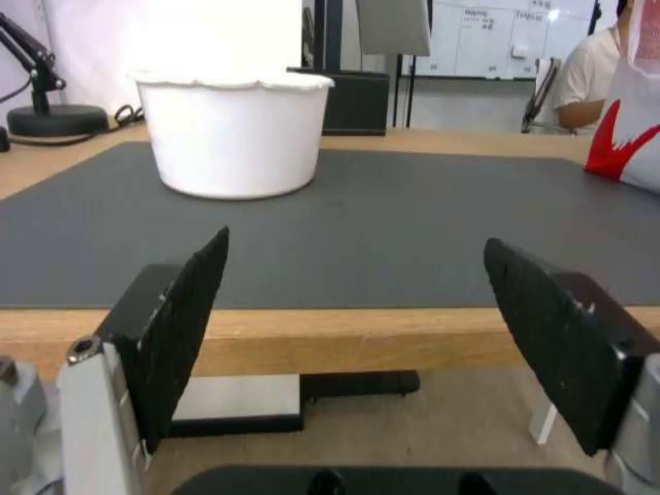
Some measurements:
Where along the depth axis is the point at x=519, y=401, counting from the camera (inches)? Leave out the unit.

51

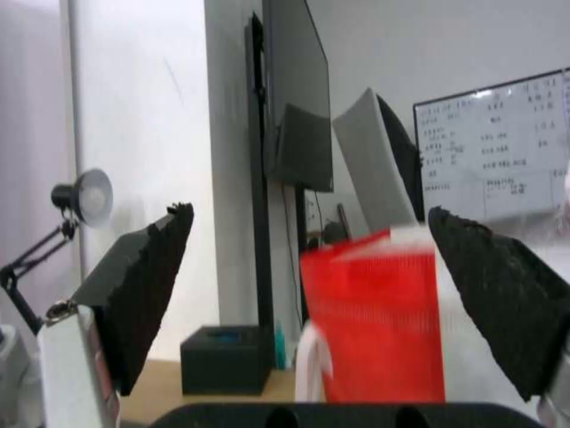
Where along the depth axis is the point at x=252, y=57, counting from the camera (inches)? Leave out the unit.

36

